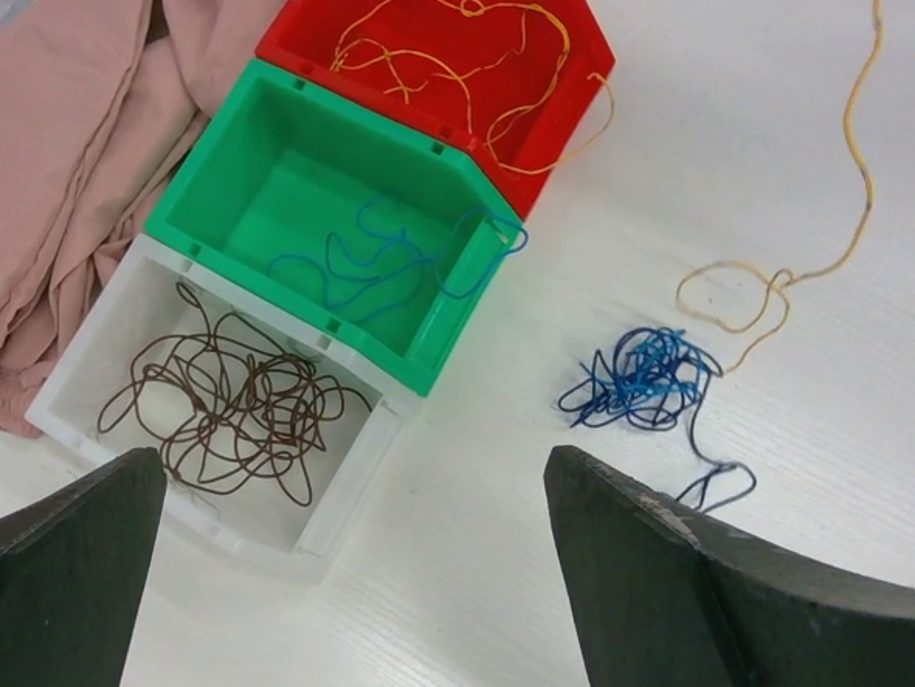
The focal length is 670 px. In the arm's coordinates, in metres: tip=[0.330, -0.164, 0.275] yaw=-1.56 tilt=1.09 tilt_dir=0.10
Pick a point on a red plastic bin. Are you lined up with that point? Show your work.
Red plastic bin: pixel (489, 45)
Where the gripper would land, going straight down: (426, 490)
Gap right in the picture ≈ 0.049 m
Gap up in the picture ≈ 0.286 m
Picture right, in the arm's axes = (cos(yaw), sin(yaw)) = (cos(-1.56), sin(-1.56)) = (0.011, -1.000)
Picture up, in the arm's axes = (-sin(yaw), cos(yaw)) = (1.000, 0.011)
Move = gap right × picture right + gap up × picture up = 0.049 × (0.011, -1.000) + 0.286 × (1.000, 0.011) = (0.287, -0.046) m
New position = tip + move = (0.330, -0.164) + (0.287, -0.046) = (0.617, -0.210) m
Distance to move = √(0.287² + (-0.046)²) = 0.291 m
Lined up (within 0.02 m)? 0.291 ≥ 0.02, so no
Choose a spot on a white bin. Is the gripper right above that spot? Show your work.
White bin: pixel (82, 380)
Where the gripper would land, going straight down: (426, 490)
Gap right in the picture ≈ -0.188 m
Gap up in the picture ≈ 0.061 m
Picture right, in the arm's axes = (cos(yaw), sin(yaw)) = (cos(-1.56), sin(-1.56)) = (0.011, -1.000)
Picture up, in the arm's axes = (-sin(yaw), cos(yaw)) = (1.000, 0.011)
Move = gap right × picture right + gap up × picture up = -0.188 × (0.011, -1.000) + 0.061 × (1.000, 0.011) = (0.059, 0.189) m
New position = tip + move = (0.330, -0.164) + (0.059, 0.189) = (0.389, 0.025) m
Distance to move = √(0.059² + 0.189²) = 0.198 m
Lined up (within 0.02 m)? 0.198 ≥ 0.02, so no
